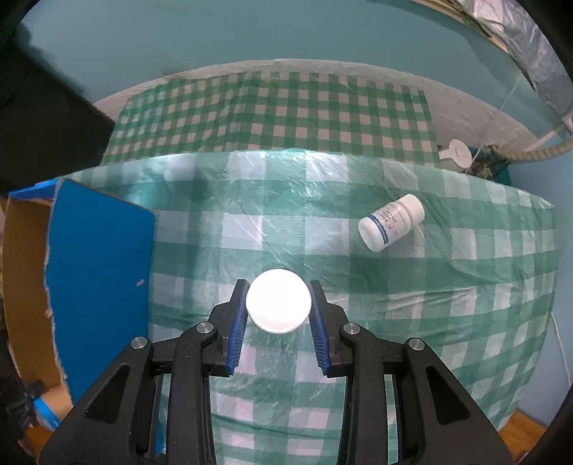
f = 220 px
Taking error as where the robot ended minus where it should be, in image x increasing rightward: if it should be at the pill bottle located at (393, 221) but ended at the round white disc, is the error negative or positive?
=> negative
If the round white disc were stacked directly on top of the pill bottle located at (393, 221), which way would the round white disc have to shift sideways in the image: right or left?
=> right
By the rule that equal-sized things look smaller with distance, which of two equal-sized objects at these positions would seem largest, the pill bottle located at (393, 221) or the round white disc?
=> the round white disc
